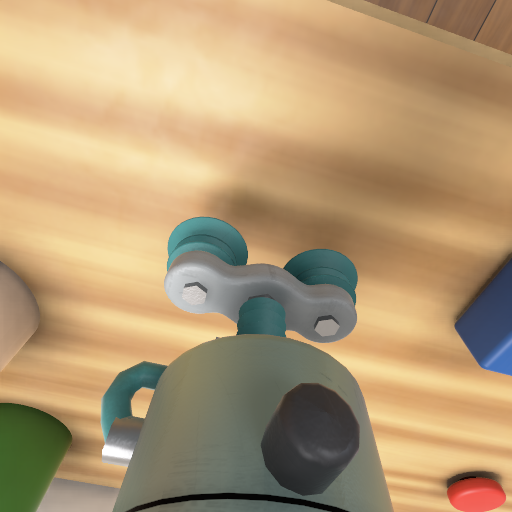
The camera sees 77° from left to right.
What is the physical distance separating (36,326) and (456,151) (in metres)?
0.27

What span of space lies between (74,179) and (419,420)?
0.989 feet

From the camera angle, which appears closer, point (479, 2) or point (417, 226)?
point (417, 226)

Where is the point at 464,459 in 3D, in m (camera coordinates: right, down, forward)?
(0.189, 0.185, 0.290)

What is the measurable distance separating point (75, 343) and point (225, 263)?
177mm

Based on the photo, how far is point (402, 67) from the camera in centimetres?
13.1

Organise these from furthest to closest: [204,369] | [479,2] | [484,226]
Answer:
[479,2]
[484,226]
[204,369]

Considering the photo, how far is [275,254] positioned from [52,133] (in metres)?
0.13

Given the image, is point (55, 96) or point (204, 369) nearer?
point (204, 369)

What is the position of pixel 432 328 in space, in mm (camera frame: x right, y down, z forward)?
(114, 47, 207)

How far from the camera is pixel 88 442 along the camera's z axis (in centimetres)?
30.3

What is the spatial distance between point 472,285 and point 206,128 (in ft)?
0.57

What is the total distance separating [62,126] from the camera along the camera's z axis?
15.0 cm

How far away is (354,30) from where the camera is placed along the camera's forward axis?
12.6 cm

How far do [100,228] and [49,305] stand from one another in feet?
0.25

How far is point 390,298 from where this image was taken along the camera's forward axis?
196 millimetres

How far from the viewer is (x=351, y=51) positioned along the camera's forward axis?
12.9 centimetres

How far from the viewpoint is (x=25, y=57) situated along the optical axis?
0.444 ft

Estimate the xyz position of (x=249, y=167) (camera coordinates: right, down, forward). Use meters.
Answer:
(-0.003, -0.043, 0.156)

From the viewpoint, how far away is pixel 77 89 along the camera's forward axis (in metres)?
0.14

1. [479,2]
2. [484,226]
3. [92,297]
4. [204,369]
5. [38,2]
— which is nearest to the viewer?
[204,369]

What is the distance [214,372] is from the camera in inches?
2.39

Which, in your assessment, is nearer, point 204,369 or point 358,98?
point 204,369
